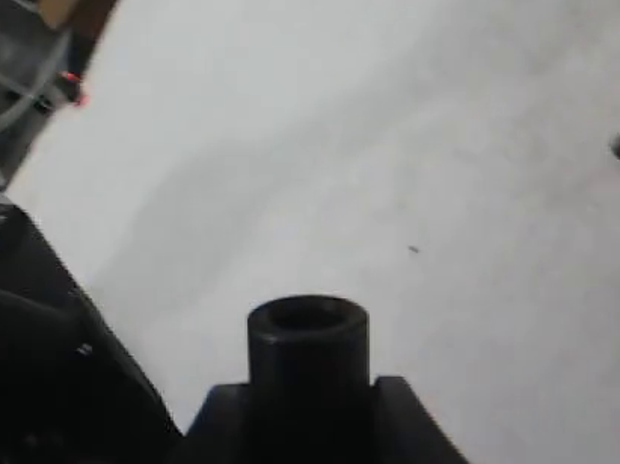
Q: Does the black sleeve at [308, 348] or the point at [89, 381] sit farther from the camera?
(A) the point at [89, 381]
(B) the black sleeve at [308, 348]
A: (A) the point at [89, 381]
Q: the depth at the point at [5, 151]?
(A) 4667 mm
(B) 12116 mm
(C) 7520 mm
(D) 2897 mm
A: (D) 2897 mm
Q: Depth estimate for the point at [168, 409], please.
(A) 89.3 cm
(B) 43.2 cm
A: (B) 43.2 cm
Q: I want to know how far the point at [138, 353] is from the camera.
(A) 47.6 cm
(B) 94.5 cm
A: (A) 47.6 cm
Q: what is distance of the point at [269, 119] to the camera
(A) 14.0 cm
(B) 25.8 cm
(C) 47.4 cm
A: (C) 47.4 cm
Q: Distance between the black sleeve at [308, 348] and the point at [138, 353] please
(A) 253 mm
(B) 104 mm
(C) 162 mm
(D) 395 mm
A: (D) 395 mm
